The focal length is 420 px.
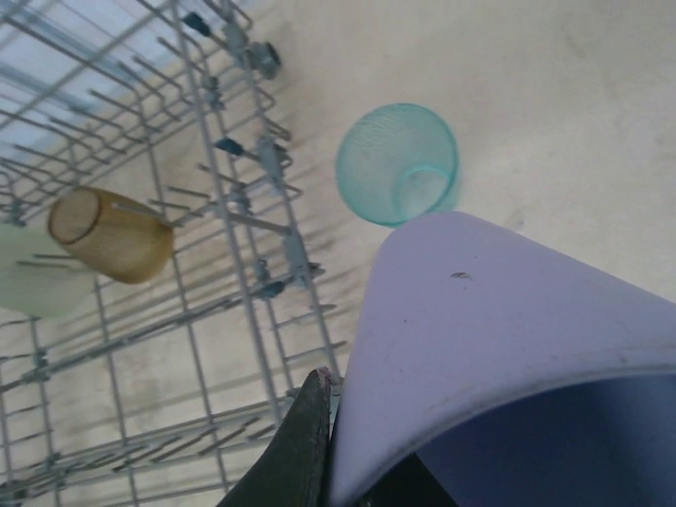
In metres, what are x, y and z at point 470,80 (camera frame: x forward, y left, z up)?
(0.340, -0.111, 0.140)

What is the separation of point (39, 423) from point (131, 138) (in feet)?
1.17

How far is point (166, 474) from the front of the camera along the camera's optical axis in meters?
0.42

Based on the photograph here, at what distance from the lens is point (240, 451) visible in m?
0.39

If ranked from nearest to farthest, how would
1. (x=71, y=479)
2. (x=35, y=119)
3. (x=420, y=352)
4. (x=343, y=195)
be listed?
(x=420, y=352)
(x=343, y=195)
(x=71, y=479)
(x=35, y=119)

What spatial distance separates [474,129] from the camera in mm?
334

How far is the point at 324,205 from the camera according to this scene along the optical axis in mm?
380

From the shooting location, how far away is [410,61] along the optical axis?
1.188 ft

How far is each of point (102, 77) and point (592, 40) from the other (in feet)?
1.70

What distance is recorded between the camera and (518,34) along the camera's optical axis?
32.8 cm

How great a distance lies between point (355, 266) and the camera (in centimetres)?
36.3

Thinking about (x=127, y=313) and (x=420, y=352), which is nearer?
(x=420, y=352)

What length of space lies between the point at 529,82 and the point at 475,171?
0.08 m

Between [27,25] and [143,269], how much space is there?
11.54 inches

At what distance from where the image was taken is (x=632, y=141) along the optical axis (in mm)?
291

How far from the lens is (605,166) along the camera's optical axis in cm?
29.6

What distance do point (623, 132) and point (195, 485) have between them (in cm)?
47.8

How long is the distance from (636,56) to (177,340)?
465mm

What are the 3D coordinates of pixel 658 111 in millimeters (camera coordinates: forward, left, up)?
(287, -225, 97)

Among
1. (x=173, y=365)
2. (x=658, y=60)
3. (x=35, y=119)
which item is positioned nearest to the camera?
(x=658, y=60)

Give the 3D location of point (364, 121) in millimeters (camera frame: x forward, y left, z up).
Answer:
(264, -19, 82)

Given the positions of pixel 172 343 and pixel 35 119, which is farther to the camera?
pixel 35 119
